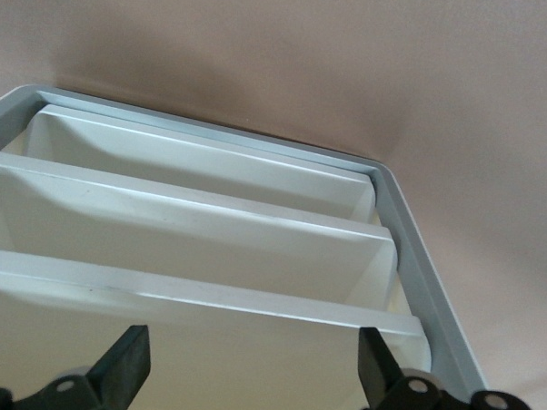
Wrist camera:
[request] In terms of distance from the camera, by what margin does the cream drawer fronts seen at column 193, row 227 exceed the spot at pixel column 236, row 353?
[reply] Approx. 3.3 cm.
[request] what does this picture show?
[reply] A black gripper in front of a row of off-white, drawer-like plastic panels in a grey frame, against a plain beige surface.
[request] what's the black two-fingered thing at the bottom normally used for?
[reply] gripping and holding objects
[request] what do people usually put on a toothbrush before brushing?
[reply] toothpaste
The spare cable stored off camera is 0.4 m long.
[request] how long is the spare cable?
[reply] 0.4 m
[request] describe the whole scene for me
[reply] Close view of a plastic unit with a grey rim and several off-white, drawer-like panels set in it. A plain beige surface fills the background with a soft shadow on it. Two black gripper fingers come in from the bottom edge.
